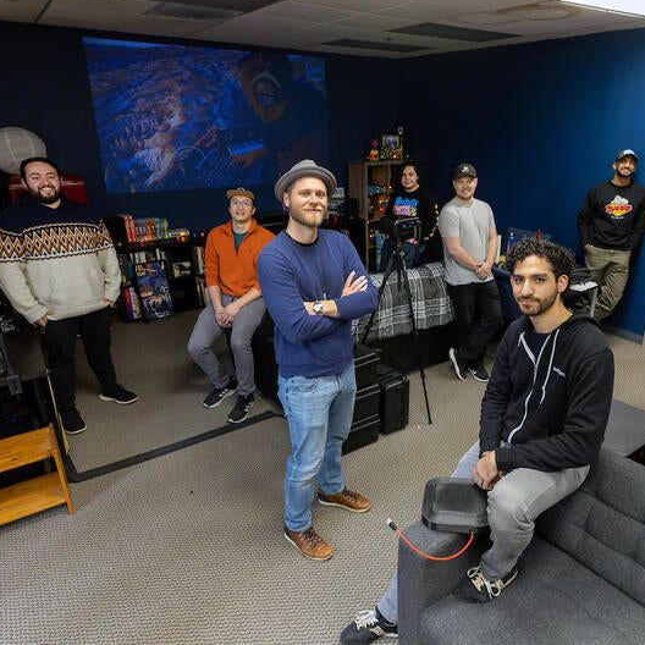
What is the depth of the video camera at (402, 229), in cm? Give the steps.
Edge pixels: (377, 227), (422, 230)
Physical size ≈ 27.9 cm
Size in the image = sqrt((422 - 377)^2 + (230 - 227)^2) = 45 px
Focal length ≈ 530 px
Depth = focal length * physical size / size in the image = 530 * 27.9 / 45 = 328.6 cm
